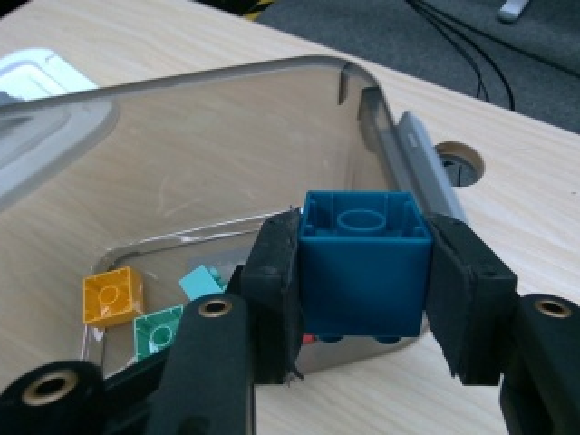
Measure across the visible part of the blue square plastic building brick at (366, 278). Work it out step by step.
Actual span ~ 3.6 cm
Edges: (366, 193), (366, 334)
Span in the image = 334 - 193 = 141 px
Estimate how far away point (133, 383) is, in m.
0.062
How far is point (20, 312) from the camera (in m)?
0.283
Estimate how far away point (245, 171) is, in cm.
27.9
